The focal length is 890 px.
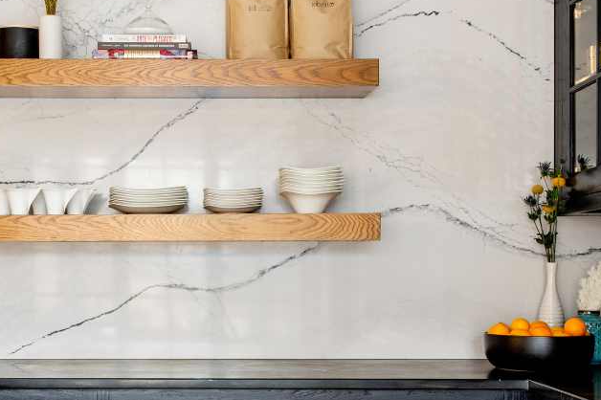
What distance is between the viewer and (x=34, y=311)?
2823 mm

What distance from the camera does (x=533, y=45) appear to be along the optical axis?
296 centimetres

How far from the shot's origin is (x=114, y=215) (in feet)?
8.60

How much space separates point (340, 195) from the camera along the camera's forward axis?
2877 millimetres

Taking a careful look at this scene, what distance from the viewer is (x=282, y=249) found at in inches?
113

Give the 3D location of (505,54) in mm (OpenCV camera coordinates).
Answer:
(667, -475, 2948)

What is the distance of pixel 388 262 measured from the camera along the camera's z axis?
2.89 meters

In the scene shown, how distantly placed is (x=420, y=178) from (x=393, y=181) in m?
0.09

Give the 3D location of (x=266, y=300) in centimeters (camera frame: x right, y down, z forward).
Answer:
(-11, 32, 286)

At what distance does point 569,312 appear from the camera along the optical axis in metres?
2.92

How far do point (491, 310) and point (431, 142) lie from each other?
580 millimetres

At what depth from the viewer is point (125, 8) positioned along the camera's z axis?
290 cm

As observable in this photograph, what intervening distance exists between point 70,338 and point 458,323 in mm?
1259

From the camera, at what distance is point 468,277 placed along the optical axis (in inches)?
114

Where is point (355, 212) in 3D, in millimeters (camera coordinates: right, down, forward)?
(173, 41, 2807)

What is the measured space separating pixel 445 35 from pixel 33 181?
1.43 meters

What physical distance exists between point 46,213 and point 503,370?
1444 millimetres

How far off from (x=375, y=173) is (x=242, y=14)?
662 millimetres
